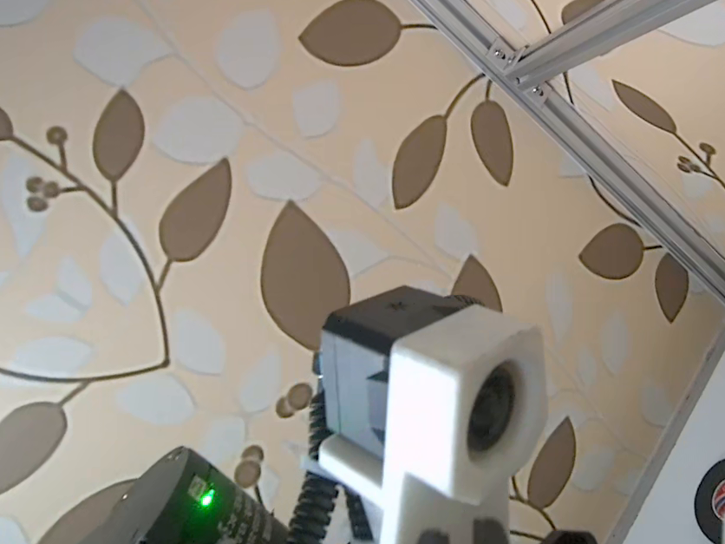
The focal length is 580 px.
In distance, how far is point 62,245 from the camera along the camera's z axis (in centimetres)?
62.7

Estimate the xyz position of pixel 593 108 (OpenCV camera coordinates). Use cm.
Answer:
(26.9, -17.7, 63.1)

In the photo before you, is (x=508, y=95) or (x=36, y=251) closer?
(x=36, y=251)

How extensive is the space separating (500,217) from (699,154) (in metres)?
0.231

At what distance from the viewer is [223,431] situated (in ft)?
2.181

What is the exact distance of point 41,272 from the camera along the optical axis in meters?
0.627

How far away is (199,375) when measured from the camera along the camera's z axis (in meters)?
0.656

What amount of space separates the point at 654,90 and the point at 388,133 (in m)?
0.289

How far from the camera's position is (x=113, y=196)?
630 mm

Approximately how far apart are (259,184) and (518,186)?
1.001ft

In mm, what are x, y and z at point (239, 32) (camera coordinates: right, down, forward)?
(-126, -241, 632)

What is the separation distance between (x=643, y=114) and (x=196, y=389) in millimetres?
548

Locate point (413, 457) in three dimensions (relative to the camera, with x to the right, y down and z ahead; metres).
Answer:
(0.010, 0.031, 0.109)

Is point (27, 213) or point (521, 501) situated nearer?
point (27, 213)

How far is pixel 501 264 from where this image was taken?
699mm

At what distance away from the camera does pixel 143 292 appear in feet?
2.104

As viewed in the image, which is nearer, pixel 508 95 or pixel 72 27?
pixel 72 27

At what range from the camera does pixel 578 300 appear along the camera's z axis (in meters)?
0.720

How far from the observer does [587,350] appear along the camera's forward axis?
72.8 cm

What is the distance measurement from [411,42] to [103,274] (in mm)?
402

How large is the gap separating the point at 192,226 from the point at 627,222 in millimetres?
529
